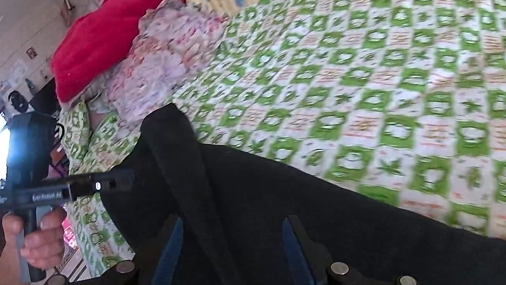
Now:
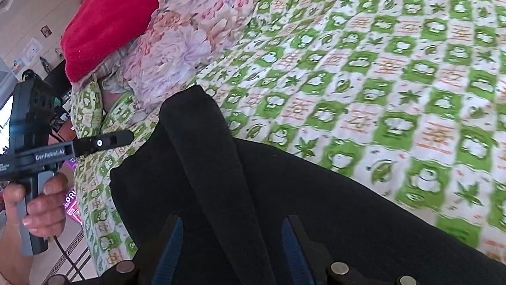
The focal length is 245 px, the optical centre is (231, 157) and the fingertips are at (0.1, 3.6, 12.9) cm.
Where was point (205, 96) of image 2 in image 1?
[179, 112]
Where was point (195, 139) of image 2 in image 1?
[172, 149]
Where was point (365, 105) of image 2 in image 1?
[306, 109]
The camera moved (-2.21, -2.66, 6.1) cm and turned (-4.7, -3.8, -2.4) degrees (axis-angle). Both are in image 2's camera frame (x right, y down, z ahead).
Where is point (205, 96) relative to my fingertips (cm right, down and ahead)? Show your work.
Same point in image 1: (179, 112)
Lens distortion: small
Without the rotation = (179, 112) rotated by (4.7, 3.8, 2.4) degrees = (197, 90)
Shift in x = 197 - 205 = -8 px, too small to triangulate
Estimated depth ≈ 34.5 cm
Right of the camera ≈ -3.9 cm
Down from the camera ≈ -8.9 cm
Offset = (right, down, depth) - fingertips = (-3.9, -8.9, 34.5) - (0.1, 3.6, 12.9) = (-4.0, -12.5, 21.6) cm
Between the fingers? no
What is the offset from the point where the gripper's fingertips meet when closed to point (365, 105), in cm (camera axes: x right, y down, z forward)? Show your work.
Same point in image 1: (306, 109)
Lens distortion: too large to triangulate
Estimated depth ≈ 22.0 cm
Right of the camera ≈ 13.7 cm
Down from the camera ≈ -5.3 cm
Offset = (right, down, depth) - fingertips = (13.7, -5.3, 22.0) - (0.1, 3.6, 12.9) = (13.6, -8.9, 9.1) cm
Between the fingers? no
